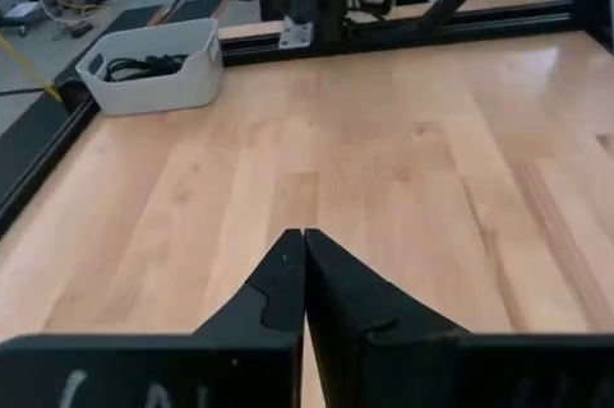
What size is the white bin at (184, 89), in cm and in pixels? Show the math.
Real span ≈ 19.6 cm
Edges: (81, 77), (221, 60)
Span in the image = √((221 − 81)² + (77 − 60)²) = 141 px
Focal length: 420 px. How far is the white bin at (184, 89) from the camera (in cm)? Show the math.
Distance from the camera = focal length × real span / span in the image = 420 × 19.6 / 141 = 58.4 cm
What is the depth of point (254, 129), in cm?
53.2
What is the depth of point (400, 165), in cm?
43.4
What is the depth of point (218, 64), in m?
0.62
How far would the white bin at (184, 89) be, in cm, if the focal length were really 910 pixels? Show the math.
Distance from the camera = focal length × real span / span in the image = 910 × 19.6 / 141 = 126.5 cm
